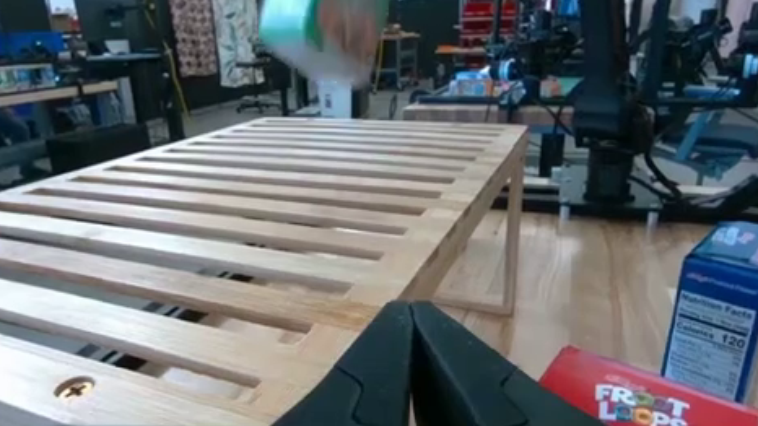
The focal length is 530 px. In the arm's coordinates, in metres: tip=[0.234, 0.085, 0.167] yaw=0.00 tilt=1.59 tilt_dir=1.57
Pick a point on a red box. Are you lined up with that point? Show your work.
Red box: at (635, 400)
Spot straight below the gripper: (417, 387)
Error right in the image ≈ 0.078 m
Error up in the image ≈ 0.053 m (measured parallel to the ground, though from here the point appears below the landing spot)
Image right, in the arm's axes = (cos(yaw), sin(yaw)) = (cos(0.00), sin(0.00)) = (1.000, 0.000)
Image up, in the arm's axes = (-sin(yaw), cos(yaw)) = (0.000, 1.000)
Move = error right · image right + error up · image up = 0.078 · (1.000, 0.000) + 0.053 · (0.000, 1.000) = (0.078, 0.053) m
Goal = tip + move = (0.234, 0.085) + (0.078, 0.053) = (0.312, 0.138) m
Distance to move = √(0.078² + 0.053²) = 0.094 m
Lined up (within 0.02 m)? 0.094 ≥ 0.02, so no
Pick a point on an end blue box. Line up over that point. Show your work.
End blue box: at (726, 304)
Spot straight below the gripper: (417, 387)
Error right in the image ≈ 0.181 m
Error up in the image ≈ 0.159 m
Image right, in the arm's axes = (cos(yaw), sin(yaw)) = (cos(0.00), sin(0.00)) = (1.000, 0.000)
Image up, in the arm's axes = (-sin(yaw), cos(yaw)) = (0.000, 1.000)
Move = error right · image right + error up · image up = 0.181 · (1.000, 0.000) + 0.159 · (0.000, 1.000) = (0.181, 0.159) m
Goal = tip + move = (0.234, 0.085) + (0.181, 0.159) = (0.415, 0.244) m
Distance to move = √(0.181² + 0.159²) = 0.241 m
Already lined up (within 0.02 m)? 0.241 ≥ 0.02, so no
